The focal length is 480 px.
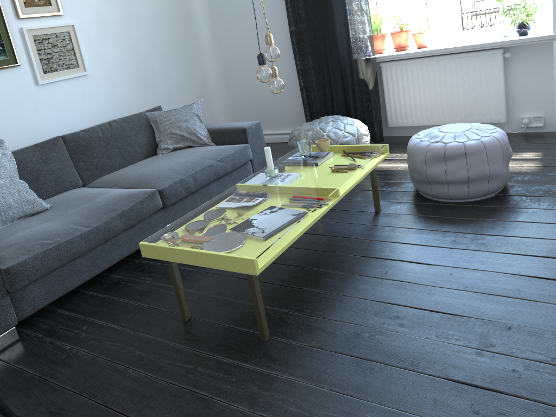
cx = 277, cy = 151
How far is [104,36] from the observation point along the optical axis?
3936 millimetres

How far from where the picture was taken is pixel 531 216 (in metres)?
2.47

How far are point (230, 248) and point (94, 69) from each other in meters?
7.56

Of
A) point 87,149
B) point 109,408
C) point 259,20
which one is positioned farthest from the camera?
point 259,20

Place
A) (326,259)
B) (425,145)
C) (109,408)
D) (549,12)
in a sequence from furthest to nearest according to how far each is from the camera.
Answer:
(549,12) → (425,145) → (326,259) → (109,408)

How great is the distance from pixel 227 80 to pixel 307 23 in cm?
126

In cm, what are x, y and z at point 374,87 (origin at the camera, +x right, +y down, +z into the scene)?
(84, -56, 418)

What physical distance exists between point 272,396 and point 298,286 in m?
0.67

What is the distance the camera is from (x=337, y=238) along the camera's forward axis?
2.63 metres

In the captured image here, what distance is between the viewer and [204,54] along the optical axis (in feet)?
16.2

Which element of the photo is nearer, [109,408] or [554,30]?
[109,408]

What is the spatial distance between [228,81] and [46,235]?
3.12 metres

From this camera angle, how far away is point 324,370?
166 cm

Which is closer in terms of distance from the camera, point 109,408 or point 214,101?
point 109,408

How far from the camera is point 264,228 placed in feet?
35.4

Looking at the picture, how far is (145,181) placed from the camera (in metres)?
3.04

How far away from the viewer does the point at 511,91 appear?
3.86 metres

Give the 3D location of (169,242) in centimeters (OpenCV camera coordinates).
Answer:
(-255, 214, 1120)

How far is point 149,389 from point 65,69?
2.68 meters

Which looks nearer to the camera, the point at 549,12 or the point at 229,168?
the point at 229,168

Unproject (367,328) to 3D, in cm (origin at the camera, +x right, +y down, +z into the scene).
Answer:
(34, 68, 183)

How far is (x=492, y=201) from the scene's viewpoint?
274cm

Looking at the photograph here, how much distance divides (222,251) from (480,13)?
8.14m
